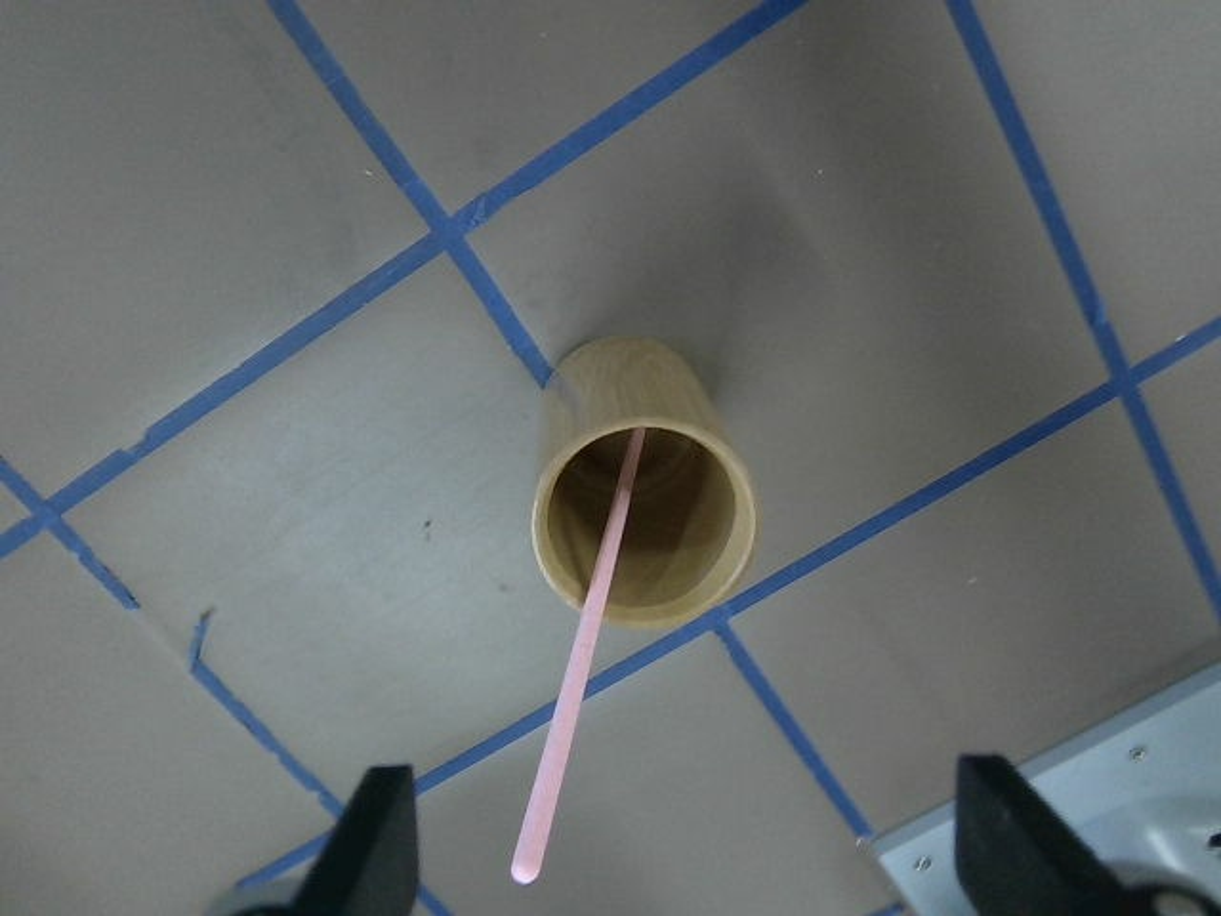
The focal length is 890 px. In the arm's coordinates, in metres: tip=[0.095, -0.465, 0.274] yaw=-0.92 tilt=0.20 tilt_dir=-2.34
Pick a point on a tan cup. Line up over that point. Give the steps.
Tan cup: pixel (689, 539)
Spot straight below the gripper: (620, 399)
Gap right in the picture ~ 0.025 m
Gap up in the picture ~ -0.039 m
Picture right, in the arm's axes = (cos(yaw), sin(yaw)) = (cos(-0.92), sin(-0.92)) = (0.606, -0.796)
Picture up, in the arm's axes = (-sin(yaw), cos(yaw)) = (0.796, 0.606)
Move = gap right * picture right + gap up * picture up = 0.025 * (0.606, -0.796) + (-0.039) * (0.796, 0.606) = (-0.016, -0.044) m
Target = tip + move = (0.095, -0.465) + (-0.016, -0.044) = (0.079, -0.509) m
Distance to move = sqrt((-0.016)**2 + (-0.044)**2) = 0.047 m
Lined up before the move (within 0.02 m)? 0.047 >= 0.02, so no
